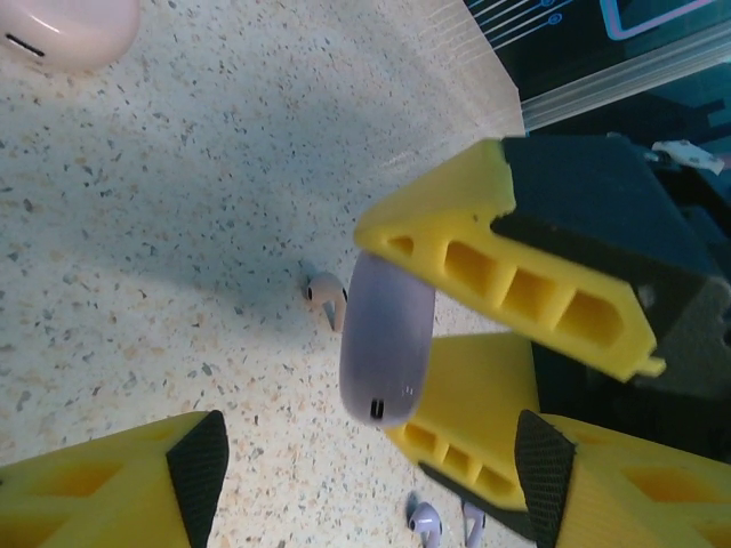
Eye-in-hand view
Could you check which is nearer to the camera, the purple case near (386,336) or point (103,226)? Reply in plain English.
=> Between the purple case near (386,336) and point (103,226), the one closer to the camera is the purple case near (386,336).
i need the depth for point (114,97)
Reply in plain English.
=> In this image, the depth of point (114,97) is roughly 5.8 inches.
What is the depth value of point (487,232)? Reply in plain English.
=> Point (487,232) appears at a camera distance of 3.2 inches.
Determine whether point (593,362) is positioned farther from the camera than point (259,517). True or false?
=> False
